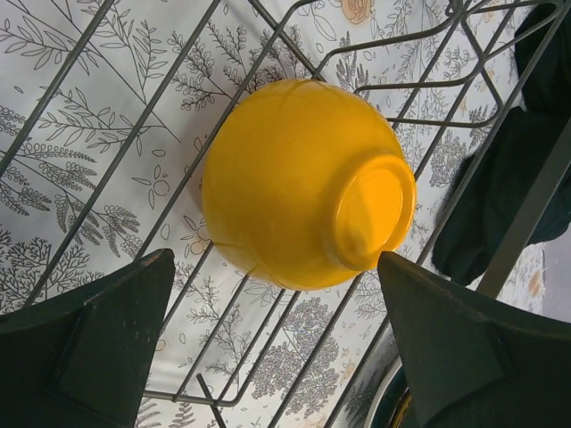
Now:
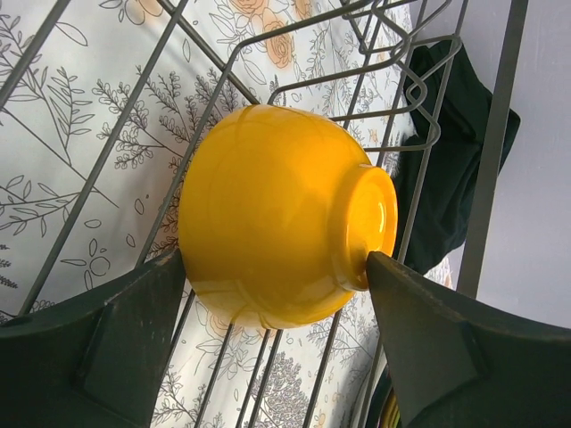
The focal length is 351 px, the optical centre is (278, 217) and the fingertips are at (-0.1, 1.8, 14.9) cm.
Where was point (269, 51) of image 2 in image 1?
[344, 6]
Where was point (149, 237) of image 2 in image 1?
[202, 171]
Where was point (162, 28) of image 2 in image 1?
out of view
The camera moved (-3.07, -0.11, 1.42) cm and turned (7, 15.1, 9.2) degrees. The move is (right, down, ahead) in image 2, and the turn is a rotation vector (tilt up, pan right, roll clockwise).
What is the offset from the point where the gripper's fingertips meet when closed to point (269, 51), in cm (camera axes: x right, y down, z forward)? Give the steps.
Match in image 1: (344, 6)
Lens distortion: small
With the camera's turn undone = (344, 6) rotated by (-7, -15.1, -9.2) degrees = (221, 61)
Parallax in x = 221 - 269 = -48 px
Pixels from centre = 221 - 278 = -57 px
Depth = (focal length · move right - pixels from centre · move ahead) / parallax = (351 · (-3.07) - (-57) · 1.42) / (-48) = (-1077.57 - (-80.94)) / (-48) = -996.63 / (-48) = 20.8 cm
Right of the camera = (x - centre x) · depth / focal length = (269 - 278) · 20.8 / 351 = -0.5 cm
Down from the camera = (y - centre y) · depth / focal length = (51 - 217) · 20.8 / 351 = -9.8 cm
From the fingertips = (right, down, depth) - fingertips = (-0.5, -9.8, 20.8) - (-0.1, 1.8, 14.9) = (-0.4, -11.6, 5.9) cm
Between the fingers? no
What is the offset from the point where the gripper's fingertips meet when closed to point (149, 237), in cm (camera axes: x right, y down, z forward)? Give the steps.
Match in image 1: (202, 171)
Lens distortion: small
With the camera's turn undone = (202, 171) rotated by (-7, -15.1, -9.2) degrees = (94, 234)
Parallax in x = 94 - 149 = -55 px
Pixels from centre = 94 - 278 = -184 px
Depth = (focal length · move right - pixels from centre · move ahead) / parallax = (351 · (-3.07) - (-184) · 1.42) / (-55) = (-1077.57 - (-261.28)) / (-55) = -816.29 / (-55) = 14.8 cm
Right of the camera = (x - centre x) · depth / focal length = (149 - 278) · 14.8 / 351 = -5.4 cm
Down from the camera = (y - centre y) · depth / focal length = (237 - 217) · 14.8 / 351 = 0.8 cm
From the fingertips = (right, down, depth) - fingertips = (-5.4, 0.8, 14.8) - (-0.1, 1.8, 14.9) = (-5.3, -1.0, -0.1) cm
Between the fingers? no
